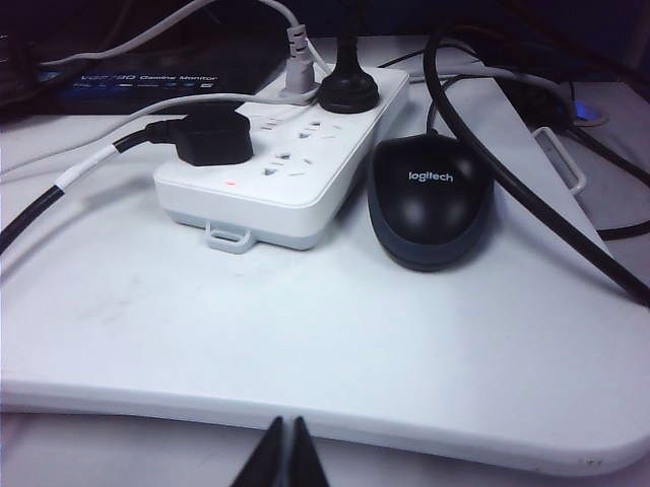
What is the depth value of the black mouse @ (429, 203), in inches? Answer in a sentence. The distance from the camera to the black mouse @ (429, 203) is 7.8 in.
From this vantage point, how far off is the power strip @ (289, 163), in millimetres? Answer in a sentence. The power strip @ (289, 163) appears at a camera distance of 231 mm.
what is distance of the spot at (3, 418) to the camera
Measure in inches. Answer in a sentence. The spot at (3, 418) sits 7.0 in from the camera.
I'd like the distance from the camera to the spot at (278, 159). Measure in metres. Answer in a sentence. Along the camera's viewing axis, the spot at (278, 159) is 0.235 m out.
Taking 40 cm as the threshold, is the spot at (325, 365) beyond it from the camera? No.
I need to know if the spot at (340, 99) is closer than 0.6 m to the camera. Yes.
